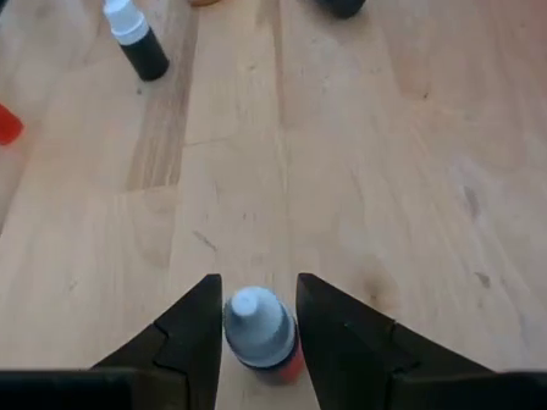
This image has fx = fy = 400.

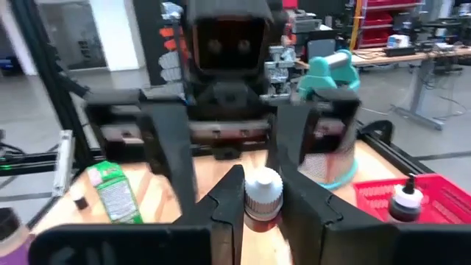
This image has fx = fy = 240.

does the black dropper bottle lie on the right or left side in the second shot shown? right
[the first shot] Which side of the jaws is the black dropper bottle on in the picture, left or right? left
